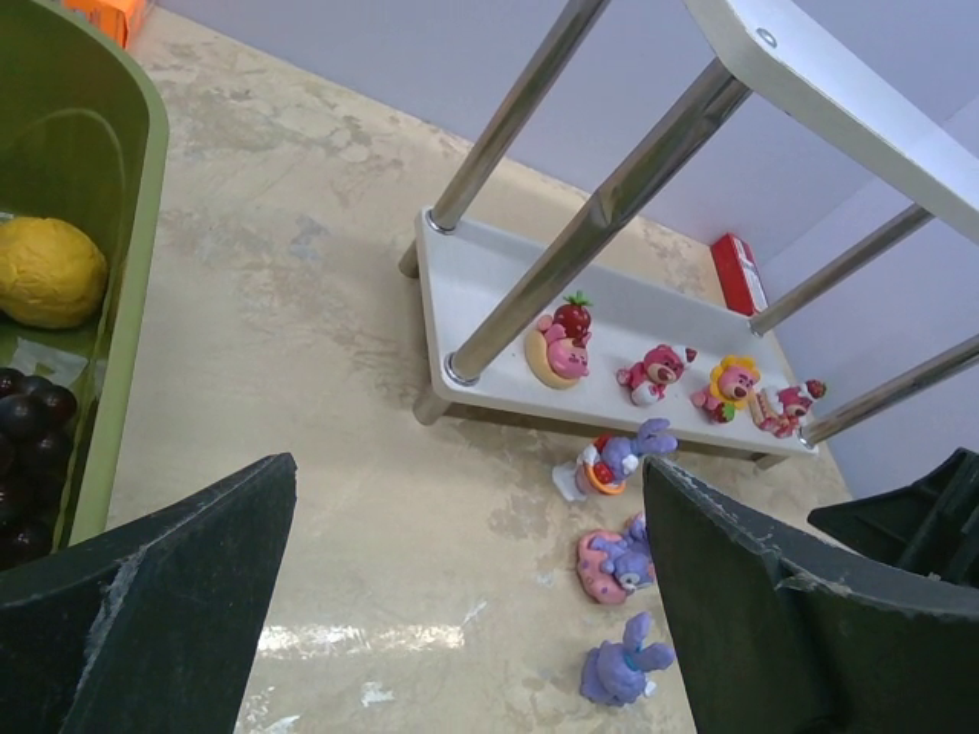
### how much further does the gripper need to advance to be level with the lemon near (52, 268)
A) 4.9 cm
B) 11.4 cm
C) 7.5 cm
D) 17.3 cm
D

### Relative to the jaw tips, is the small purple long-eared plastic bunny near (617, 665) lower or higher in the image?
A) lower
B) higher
A

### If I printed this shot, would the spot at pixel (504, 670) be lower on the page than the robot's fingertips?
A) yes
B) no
A

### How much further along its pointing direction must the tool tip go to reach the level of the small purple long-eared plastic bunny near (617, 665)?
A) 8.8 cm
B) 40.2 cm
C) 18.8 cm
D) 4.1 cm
D

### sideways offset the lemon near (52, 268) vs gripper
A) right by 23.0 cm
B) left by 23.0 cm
B

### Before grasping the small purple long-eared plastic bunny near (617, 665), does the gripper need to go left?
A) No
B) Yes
A

